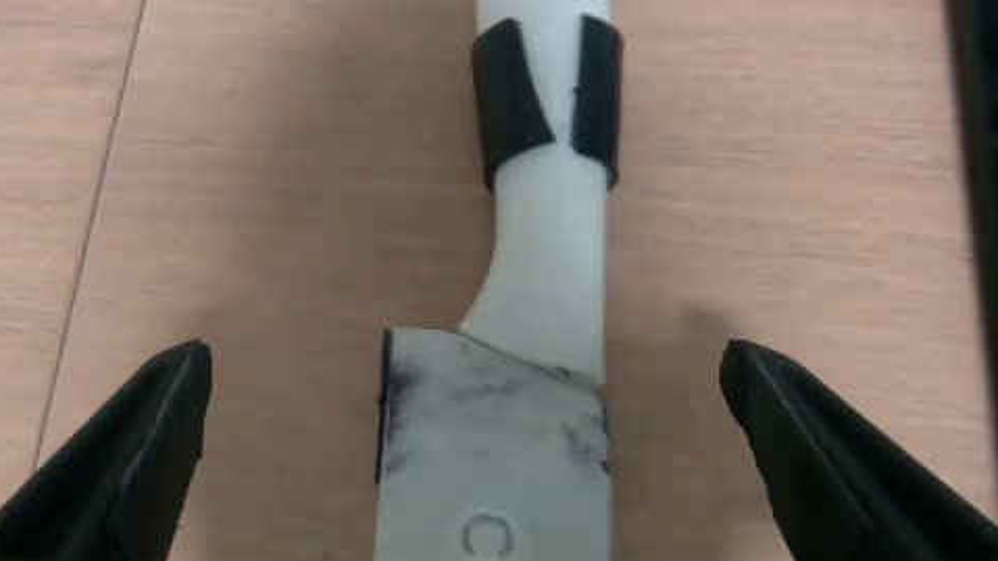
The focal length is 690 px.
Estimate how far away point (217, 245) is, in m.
0.167
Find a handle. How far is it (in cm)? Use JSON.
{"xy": [536, 313], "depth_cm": 13.9}
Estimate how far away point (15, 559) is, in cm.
7.6
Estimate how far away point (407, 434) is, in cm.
12.7
